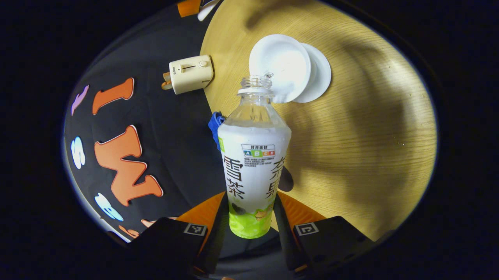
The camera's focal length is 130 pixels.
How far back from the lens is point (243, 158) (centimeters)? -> Roughly 8.1 centimeters
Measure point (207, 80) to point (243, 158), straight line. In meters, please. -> Roughly 0.359 meters
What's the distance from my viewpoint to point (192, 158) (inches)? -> Roughly 16.9 inches
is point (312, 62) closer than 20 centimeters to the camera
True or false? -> True
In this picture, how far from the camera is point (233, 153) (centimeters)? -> Roughly 8.4 centimeters
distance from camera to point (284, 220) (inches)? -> Roughly 3.1 inches
